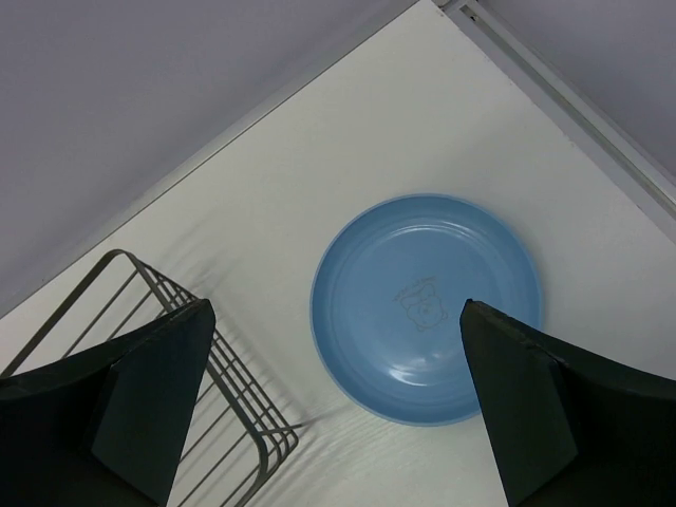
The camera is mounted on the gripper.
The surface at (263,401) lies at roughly 16 in from the camera.
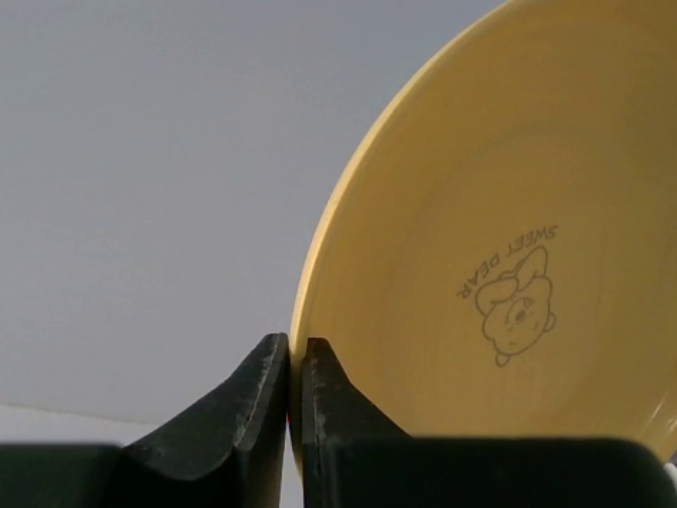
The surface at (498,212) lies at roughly 7 in from the camera.
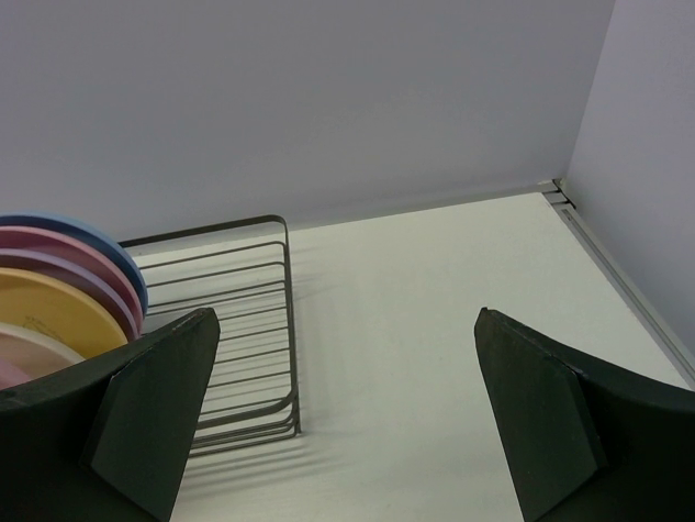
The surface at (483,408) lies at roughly 17 in from the camera.
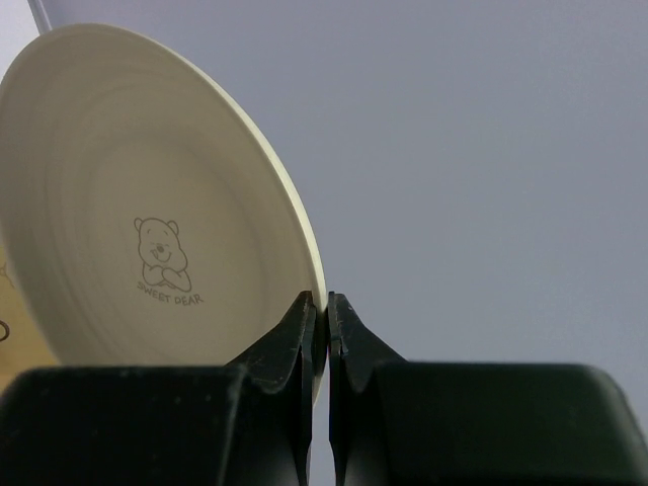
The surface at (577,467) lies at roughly 1 in from the camera.
